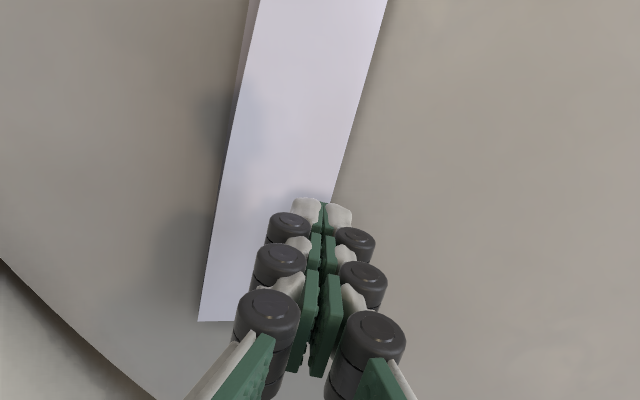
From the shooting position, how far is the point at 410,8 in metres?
0.163

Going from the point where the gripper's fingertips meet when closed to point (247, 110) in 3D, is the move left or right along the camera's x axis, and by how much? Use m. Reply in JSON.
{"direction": "left", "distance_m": 0.028}

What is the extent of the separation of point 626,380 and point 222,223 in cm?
26.9

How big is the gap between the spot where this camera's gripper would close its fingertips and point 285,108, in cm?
5.8

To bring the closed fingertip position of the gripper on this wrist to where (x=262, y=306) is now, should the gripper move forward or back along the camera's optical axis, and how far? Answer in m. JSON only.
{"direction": "back", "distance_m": 0.062}

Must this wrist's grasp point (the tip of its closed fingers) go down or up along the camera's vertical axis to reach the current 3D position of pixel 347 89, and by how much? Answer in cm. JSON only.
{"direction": "up", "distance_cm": 6.6}

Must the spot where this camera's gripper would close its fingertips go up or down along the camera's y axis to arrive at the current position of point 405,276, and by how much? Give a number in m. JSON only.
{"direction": "down", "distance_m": 0.026}

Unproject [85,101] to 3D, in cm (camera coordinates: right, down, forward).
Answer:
(-11.0, -4.6, 17.8)

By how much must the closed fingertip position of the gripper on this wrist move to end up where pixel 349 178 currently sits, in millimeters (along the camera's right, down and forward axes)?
(16, -28, 43)

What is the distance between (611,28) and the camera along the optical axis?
166 millimetres

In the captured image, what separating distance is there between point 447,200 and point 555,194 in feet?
0.180

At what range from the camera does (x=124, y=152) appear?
0.615 feet

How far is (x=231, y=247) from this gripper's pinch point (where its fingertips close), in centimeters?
5.9

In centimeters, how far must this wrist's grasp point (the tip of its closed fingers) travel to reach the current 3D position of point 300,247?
3.0

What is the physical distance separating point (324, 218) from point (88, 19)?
134 mm

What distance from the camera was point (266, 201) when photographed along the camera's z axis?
182 mm

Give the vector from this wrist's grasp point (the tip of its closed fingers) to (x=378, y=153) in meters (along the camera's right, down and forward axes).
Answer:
(0.030, -0.040, 0.038)

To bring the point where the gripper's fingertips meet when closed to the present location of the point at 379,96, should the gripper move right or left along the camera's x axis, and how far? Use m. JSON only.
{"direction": "right", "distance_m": 0.029}

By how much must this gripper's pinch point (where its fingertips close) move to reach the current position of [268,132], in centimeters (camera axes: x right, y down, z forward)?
(-2.1, -4.6, 1.6)

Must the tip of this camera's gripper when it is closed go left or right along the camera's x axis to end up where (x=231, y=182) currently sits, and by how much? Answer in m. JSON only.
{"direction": "left", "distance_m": 0.038}
